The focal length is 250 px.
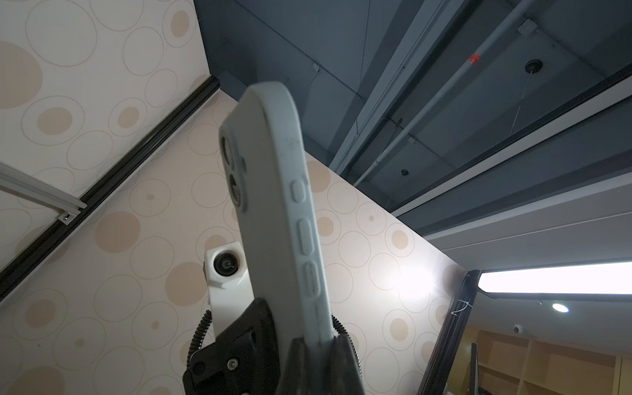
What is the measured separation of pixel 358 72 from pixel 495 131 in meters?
1.549

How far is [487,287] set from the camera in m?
0.712

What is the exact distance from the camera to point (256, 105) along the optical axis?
0.277 feet

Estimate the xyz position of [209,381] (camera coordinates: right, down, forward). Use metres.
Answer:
(-0.072, 0.117, 0.169)

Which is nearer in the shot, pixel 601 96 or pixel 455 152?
pixel 601 96

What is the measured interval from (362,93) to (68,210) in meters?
3.029

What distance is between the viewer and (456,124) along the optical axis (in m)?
2.752

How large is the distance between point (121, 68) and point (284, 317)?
2.276 ft

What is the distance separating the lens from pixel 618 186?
146.1 centimetres

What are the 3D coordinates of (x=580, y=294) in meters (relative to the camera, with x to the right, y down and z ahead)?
(0.533, 0.183, 0.505)

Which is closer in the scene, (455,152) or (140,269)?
(140,269)

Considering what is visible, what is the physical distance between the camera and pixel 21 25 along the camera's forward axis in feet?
1.289

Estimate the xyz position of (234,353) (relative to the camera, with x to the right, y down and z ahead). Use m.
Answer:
(-0.054, 0.097, 0.166)

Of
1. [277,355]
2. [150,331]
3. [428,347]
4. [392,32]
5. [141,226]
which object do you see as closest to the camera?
[277,355]

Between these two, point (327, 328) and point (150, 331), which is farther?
point (150, 331)

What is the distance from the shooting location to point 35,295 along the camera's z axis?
59.6 centimetres

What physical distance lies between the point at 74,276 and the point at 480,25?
2818 millimetres

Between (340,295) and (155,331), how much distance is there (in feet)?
1.580

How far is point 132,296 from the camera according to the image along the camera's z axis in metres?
0.633

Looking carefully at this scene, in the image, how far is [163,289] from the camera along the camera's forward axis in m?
0.651

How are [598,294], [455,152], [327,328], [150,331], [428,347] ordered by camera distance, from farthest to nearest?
1. [455,152]
2. [428,347]
3. [150,331]
4. [598,294]
5. [327,328]

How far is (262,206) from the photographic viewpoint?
0.328 feet

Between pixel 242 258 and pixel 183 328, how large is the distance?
547mm
